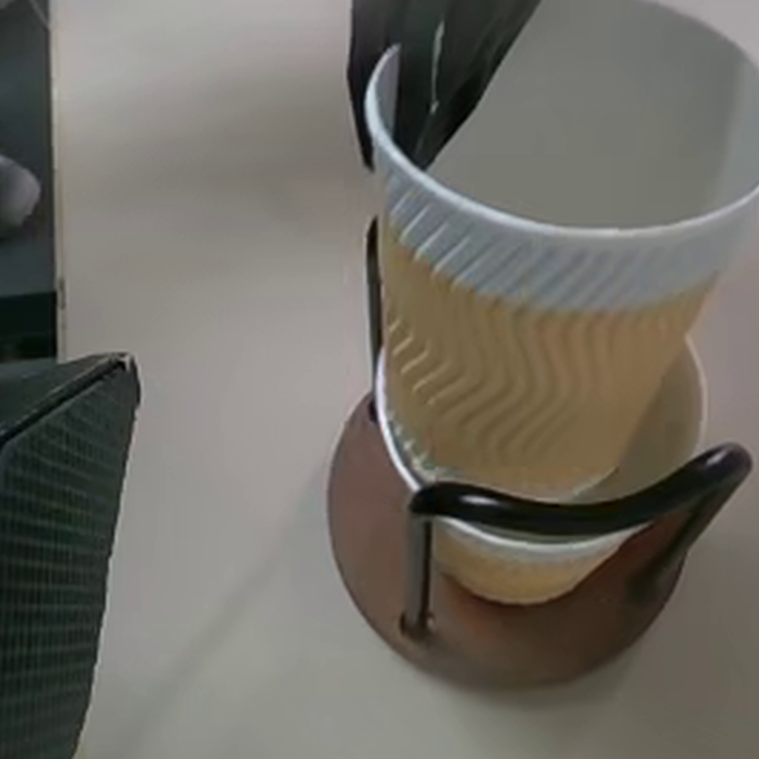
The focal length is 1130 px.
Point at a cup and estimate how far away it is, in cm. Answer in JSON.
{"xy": [554, 256], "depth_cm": 17.1}
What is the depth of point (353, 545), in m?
0.322
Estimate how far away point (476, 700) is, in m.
0.307
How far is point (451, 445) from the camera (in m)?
0.229
